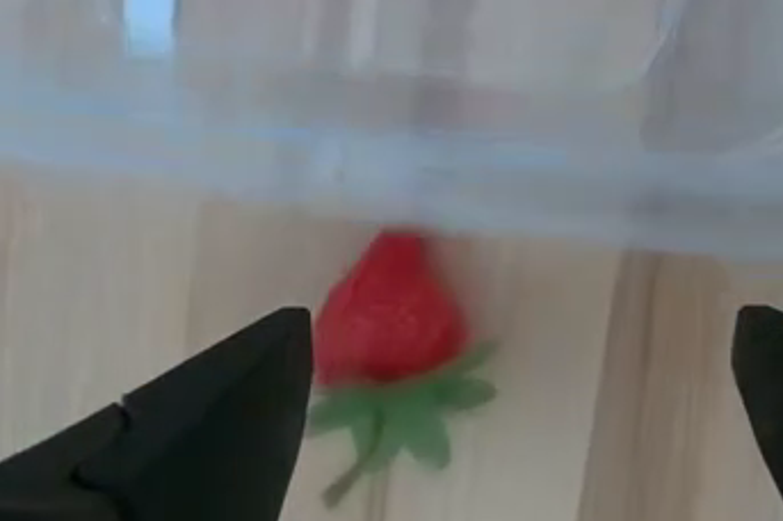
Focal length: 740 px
* **L/R of the small strawberry @ column 398, row 362 w.r.t. gripper:** left
* **depth of the small strawberry @ column 398, row 362:** 16 centimetres
* **the small strawberry @ column 398, row 362 above/below tool axis (wrist cam):** 3 centimetres down
